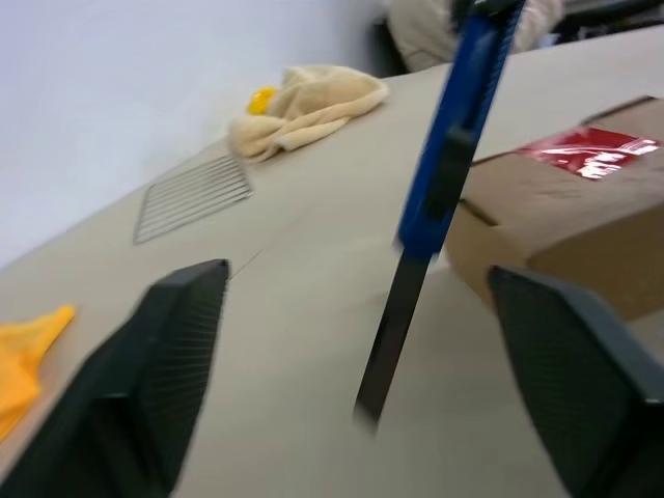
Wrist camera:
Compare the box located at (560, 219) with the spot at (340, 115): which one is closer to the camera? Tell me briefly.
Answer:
The box located at (560, 219) is the nearer one.
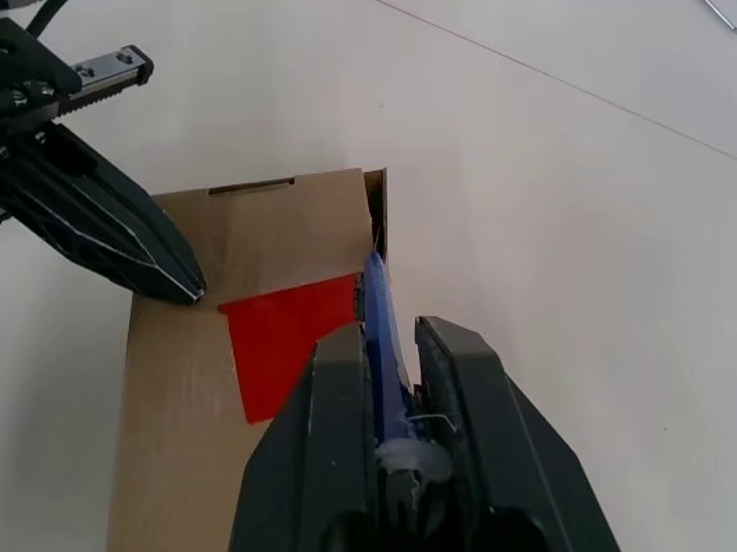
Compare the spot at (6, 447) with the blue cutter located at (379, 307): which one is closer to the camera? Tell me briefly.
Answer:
The blue cutter located at (379, 307) is the nearer one.
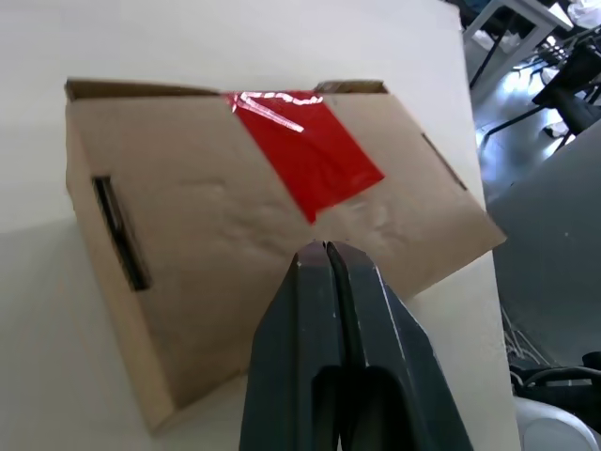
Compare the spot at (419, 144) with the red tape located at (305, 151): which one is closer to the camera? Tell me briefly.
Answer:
The red tape located at (305, 151) is the nearer one.
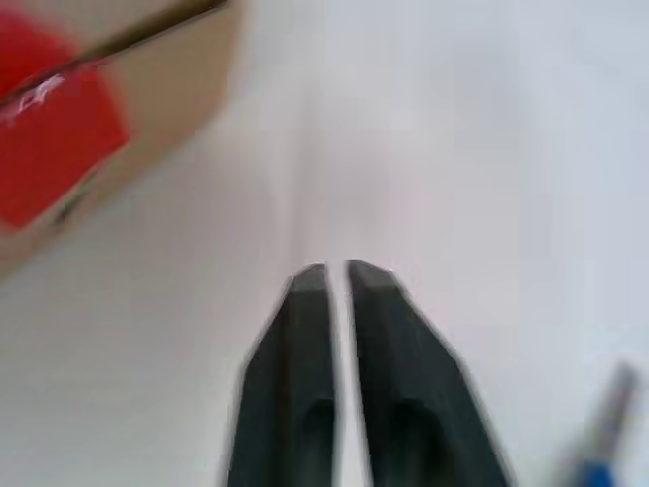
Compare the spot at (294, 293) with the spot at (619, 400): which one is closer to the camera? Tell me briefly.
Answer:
The spot at (294, 293) is the nearer one.
